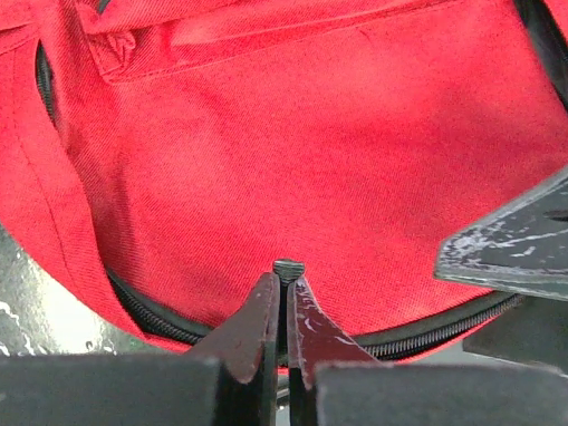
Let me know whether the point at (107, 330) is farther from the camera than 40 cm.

No.

